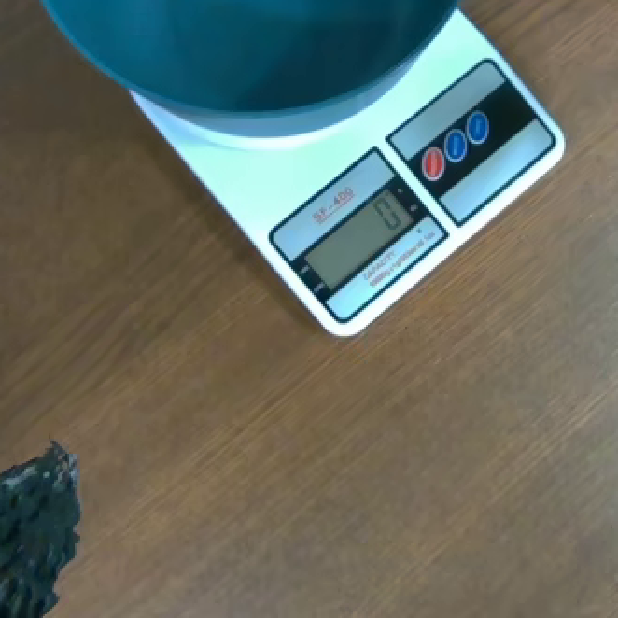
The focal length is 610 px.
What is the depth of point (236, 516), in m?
0.287
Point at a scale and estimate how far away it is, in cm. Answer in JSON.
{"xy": [357, 198], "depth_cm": 29.0}
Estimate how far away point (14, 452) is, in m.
0.288
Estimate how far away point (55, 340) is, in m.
0.296
